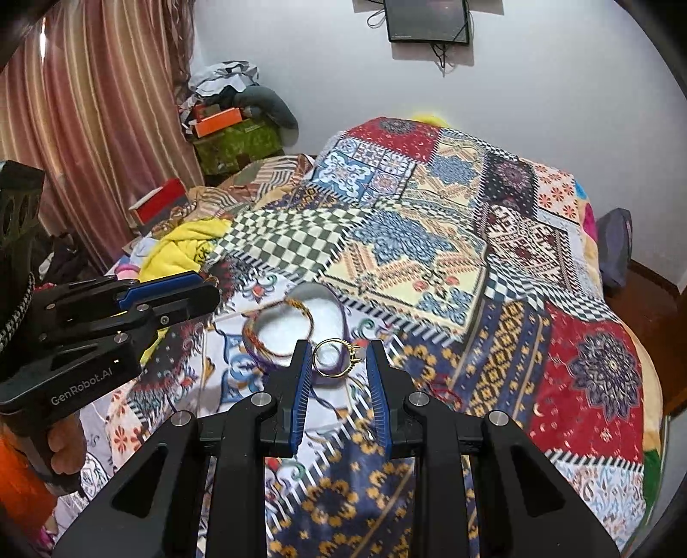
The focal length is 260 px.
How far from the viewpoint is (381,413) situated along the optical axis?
0.078 metres

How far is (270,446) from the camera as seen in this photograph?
0.065 metres

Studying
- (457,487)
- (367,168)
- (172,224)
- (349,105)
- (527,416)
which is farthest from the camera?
(349,105)

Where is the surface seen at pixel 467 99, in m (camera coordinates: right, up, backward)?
(0.661, 0.916, -0.961)

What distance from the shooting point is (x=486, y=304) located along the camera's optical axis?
246 mm

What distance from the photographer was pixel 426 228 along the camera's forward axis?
37.3cm

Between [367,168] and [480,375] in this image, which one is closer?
[480,375]

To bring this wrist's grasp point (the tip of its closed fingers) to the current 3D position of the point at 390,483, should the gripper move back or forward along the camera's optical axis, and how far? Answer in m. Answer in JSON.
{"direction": "forward", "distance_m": 0.031}

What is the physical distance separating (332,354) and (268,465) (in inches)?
4.43

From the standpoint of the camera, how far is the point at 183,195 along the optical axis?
1085 mm

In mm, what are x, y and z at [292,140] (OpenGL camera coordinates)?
(-303, 1013, -1666)

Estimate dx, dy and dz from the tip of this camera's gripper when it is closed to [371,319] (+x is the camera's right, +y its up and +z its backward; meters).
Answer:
(0.036, 0.000, -0.137)

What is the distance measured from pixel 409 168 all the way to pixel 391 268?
0.416 m

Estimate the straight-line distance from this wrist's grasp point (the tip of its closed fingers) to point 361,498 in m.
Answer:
0.130

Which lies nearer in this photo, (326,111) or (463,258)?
(463,258)

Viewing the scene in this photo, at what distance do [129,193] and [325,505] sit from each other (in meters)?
1.938

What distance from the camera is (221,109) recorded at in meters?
1.217

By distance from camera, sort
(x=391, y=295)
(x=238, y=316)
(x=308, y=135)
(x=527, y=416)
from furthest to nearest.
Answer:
(x=308, y=135) → (x=238, y=316) → (x=391, y=295) → (x=527, y=416)

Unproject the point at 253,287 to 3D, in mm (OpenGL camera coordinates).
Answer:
(-100, -5, -314)

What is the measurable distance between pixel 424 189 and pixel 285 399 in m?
0.563

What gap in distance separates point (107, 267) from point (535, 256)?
204.3cm

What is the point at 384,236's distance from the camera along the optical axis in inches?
12.69

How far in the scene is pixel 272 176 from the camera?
40.80 inches

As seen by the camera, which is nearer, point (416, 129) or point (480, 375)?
point (480, 375)

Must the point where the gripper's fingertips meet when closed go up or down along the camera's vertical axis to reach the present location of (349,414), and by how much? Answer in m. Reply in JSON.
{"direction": "down", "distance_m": 0.076}

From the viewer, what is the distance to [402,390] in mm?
85

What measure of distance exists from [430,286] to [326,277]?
11.8cm
